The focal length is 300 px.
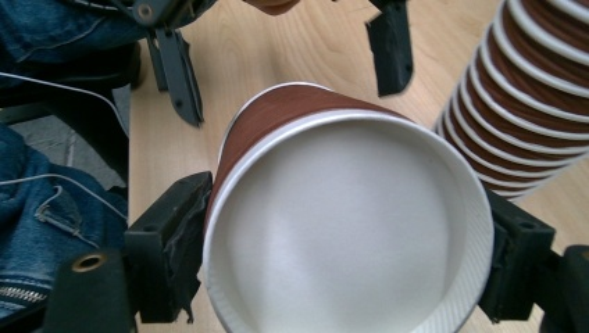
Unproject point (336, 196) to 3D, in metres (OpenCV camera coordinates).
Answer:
(0.011, 0.007, 0.074)

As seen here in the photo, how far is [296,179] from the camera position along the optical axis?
0.240 feet

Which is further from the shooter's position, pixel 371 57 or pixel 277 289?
pixel 371 57

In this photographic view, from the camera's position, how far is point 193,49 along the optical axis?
1.276 ft

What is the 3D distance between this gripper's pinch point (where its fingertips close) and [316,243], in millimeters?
37

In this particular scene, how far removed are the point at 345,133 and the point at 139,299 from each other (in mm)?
59

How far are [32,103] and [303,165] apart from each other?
0.426m

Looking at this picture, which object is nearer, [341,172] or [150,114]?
[341,172]

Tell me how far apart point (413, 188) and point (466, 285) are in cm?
2.9

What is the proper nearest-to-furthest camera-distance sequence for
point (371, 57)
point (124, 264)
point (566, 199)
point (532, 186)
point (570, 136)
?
point (124, 264) → point (570, 136) → point (532, 186) → point (566, 199) → point (371, 57)

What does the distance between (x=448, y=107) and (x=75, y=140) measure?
1176 mm

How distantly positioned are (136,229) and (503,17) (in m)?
0.187

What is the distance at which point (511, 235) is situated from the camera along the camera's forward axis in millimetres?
73

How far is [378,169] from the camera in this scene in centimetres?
7.3

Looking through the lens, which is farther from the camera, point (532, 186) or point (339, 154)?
point (532, 186)

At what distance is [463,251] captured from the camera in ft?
0.254

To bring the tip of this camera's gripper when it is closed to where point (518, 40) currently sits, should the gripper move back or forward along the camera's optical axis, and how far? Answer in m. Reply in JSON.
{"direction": "forward", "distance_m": 0.029}

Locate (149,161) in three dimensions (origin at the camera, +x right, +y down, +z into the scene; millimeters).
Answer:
(-150, -5, 313)

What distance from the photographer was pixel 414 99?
31.9 cm

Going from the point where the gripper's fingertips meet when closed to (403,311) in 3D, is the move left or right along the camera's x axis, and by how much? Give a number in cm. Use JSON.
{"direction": "right", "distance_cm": 2.1}

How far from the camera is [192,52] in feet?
1.267

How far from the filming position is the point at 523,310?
0.076 metres

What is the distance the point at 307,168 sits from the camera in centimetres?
7.2

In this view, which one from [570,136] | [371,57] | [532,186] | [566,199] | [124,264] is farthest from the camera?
[371,57]

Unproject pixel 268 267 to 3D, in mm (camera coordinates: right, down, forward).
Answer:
(-7, 26, 79)

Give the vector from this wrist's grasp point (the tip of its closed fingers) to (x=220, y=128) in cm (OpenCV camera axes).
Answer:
(-8.8, -4.7, 21.1)

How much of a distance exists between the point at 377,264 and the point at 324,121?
0.141 feet
